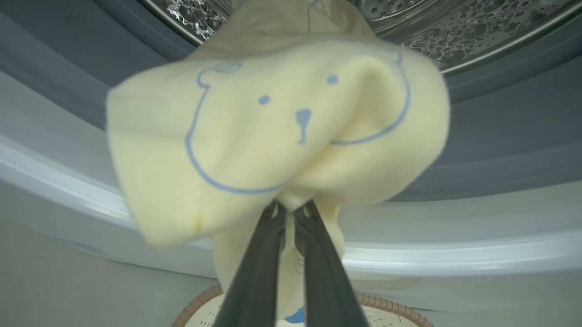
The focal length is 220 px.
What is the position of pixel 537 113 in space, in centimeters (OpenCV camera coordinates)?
(11.1, -2.0, 9.4)

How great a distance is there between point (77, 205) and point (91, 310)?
0.316 metres

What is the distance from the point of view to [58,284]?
1.081 ft

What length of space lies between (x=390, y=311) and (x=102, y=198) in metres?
0.294

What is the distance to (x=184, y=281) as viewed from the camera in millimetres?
356

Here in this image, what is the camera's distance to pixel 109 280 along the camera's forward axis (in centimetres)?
34.3

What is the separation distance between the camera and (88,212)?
142 millimetres

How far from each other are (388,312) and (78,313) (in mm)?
442

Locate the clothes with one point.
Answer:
[272, 131]

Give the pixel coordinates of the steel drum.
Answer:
[455,31]

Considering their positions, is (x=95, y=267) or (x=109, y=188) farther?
(x=95, y=267)

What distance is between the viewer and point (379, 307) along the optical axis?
9.49 inches

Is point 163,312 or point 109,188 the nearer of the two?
point 109,188

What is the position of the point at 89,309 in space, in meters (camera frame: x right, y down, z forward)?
(-0.309, 0.231, 0.317)

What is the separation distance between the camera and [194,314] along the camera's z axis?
0.225 meters

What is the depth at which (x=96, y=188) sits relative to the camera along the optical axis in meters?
0.139

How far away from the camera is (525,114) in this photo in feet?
0.320
